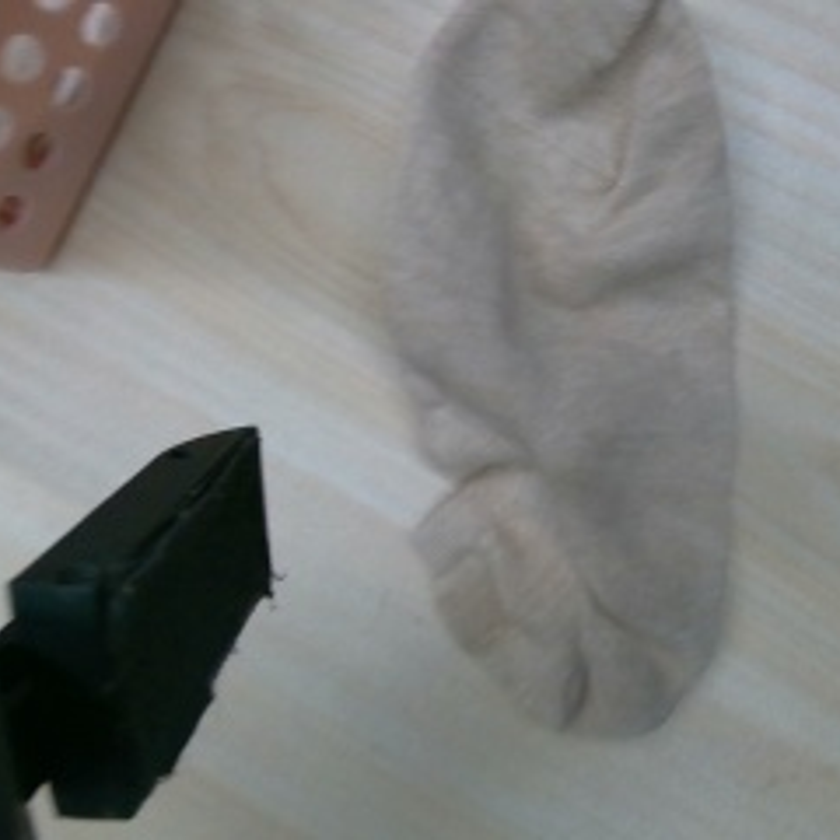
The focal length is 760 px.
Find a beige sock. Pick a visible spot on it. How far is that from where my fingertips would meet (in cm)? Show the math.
Where the fingertips would meet: pixel (559, 463), depth ≈ 11.2 cm
Beige sock: pixel (558, 295), depth ≈ 17.8 cm
Ahead = object depth − fingertip depth = 17.8 − 11.2 = 6.6 cm
Right of the fingertips ≈ 0.5 cm
Down from the fingertips ≈ -3.5 cm
Total distance = √(ahead² + right² + down²) = √(6.6² + 0.5² + (-3.5)²) = 7.5 cm
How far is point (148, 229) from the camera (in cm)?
18.4
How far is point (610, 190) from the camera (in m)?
0.176
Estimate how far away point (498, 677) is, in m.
0.183
